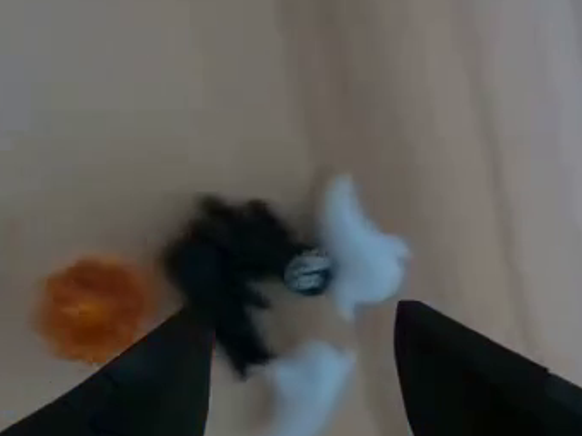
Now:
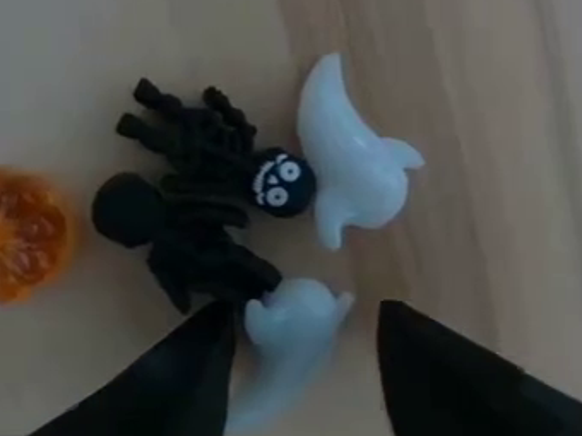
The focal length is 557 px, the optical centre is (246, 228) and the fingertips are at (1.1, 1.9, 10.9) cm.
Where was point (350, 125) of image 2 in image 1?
[359, 226]
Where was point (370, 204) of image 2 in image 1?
[374, 284]
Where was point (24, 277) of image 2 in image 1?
[111, 346]
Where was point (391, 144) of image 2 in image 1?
[388, 239]
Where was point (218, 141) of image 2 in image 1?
[266, 237]
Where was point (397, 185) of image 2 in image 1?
[393, 270]
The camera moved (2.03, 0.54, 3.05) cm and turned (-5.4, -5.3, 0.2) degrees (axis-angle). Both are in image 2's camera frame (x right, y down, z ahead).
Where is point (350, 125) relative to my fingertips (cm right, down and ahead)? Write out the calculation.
Match in image 1: (359, 226)
Lens distortion: small
With the camera's turn undone = (359, 226) rotated by (5.4, 5.3, -0.2) degrees = (414, 172)
Shift in x = 414 − 350 = 64 px
Pixels from centre = 414 − 246 = 168 px
Depth = (focal length × move right − pixels from centre × move ahead) / shift = (557 × 2.03 − 168 × 3.05) / 64 = (1130.71 − 512.4) / 64 = 618.31 / 64 = 9.7 cm
Right of the camera = (x − centre x) × depth / focal length = (350 − 246) × 9.7 / 557 = 1.8 cm
Down from the camera = (y − centre y) × depth / focal length = (125 − 228) × 9.7 / 557 = -1.8 cm
From the fingertips = (right, down, depth) − fingertips = (1.8, -1.8, 9.7) − (1.1, 1.9, 10.9) = (0.7, -3.7, -1.2) cm
Would the fingertips close on that exact spot? no
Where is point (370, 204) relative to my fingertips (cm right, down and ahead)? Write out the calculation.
Match in image 1: (374, 284)
Lens distortion: small
With the camera's turn undone = (374, 284) rotated by (5.4, 5.3, -0.2) degrees = (429, 232)
Shift in x = 429 − 370 = 59 px
Pixels from centre = 429 − 246 = 183 px
Depth = (focal length × move right − pixels from centre × move ahead) / shift = (557 × 2.03 − 183 × 3.05) / 59 = (1130.71 − 558.15) / 59 = 572.56 / 59 = 9.7 cm
Right of the camera = (x − centre x) × depth / focal length = (370 − 246) × 9.7 / 557 = 2.2 cm
Down from the camera = (y − centre y) × depth / focal length = (204 − 228) × 9.7 / 557 = -0.4 cm
From the fingertips = (right, down, depth) − fingertips = (2.2, -0.4, 9.7) − (1.1, 1.9, 10.9) = (1.1, -2.3, -1.2) cm
Would the fingertips close on that exact spot? no
